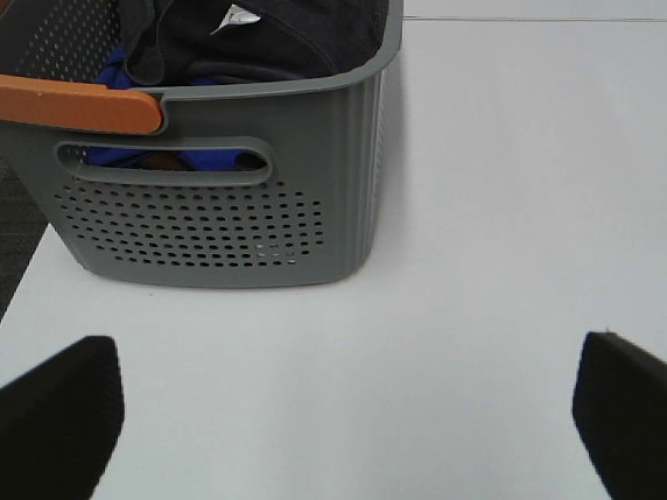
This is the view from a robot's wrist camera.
Question: Work out how the tool tip must move in its own frame to touch the towel at <258, 29>. Answer in metres. Digits only. Use signs: + is right and up and forward.
Answer: [-0.067, 0.054, 0.383]

Question: Work out how the tool tip must move in its own frame to touch the orange bar at <67, 101>. Answer in metres. Digits only. Positive means right and up and forward.
Answer: [-0.138, 0.027, 0.192]

Question: The grey perforated basket at <223, 202> — depth? Answer in metres. Digits only.
Answer: 0.353

Question: Determine the left-right offset of the grey perforated basket at <223, 202> from the fingertips. Answer in metres. Digits only. Use signs: + is right.
Answer: -0.074

